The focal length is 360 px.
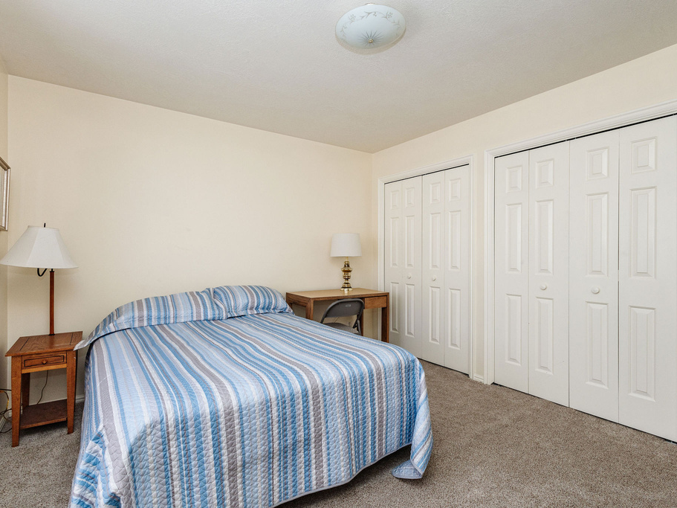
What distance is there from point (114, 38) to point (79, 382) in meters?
2.44

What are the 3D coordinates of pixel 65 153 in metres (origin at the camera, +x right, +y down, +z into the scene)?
(-2.05, -0.75, 2.73)

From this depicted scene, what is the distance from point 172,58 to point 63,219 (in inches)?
57.8

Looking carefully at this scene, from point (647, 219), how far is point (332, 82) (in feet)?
7.43

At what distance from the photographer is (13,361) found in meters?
2.10

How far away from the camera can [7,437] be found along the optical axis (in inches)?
87.3

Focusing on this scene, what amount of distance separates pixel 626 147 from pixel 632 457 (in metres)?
1.88

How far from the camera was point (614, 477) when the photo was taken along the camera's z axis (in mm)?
1844

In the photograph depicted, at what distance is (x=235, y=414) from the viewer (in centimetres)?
141

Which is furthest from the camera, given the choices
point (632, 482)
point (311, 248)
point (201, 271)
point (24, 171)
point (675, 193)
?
point (311, 248)

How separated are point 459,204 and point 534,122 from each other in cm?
92

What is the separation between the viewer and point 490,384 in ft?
10.4

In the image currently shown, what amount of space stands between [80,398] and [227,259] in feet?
5.05

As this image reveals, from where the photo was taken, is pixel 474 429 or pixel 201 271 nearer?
pixel 474 429

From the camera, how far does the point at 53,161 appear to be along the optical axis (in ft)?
8.83

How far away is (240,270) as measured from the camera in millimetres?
3521

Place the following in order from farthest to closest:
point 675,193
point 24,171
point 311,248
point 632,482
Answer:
point 311,248
point 24,171
point 675,193
point 632,482

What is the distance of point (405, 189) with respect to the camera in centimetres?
407

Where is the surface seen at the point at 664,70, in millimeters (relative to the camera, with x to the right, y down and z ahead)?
(1963, -1105, 2195)

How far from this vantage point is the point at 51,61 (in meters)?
2.36

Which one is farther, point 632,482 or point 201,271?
point 201,271

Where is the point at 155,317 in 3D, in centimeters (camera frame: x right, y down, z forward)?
(-133, 46, 266)

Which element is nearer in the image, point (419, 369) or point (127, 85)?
point (419, 369)
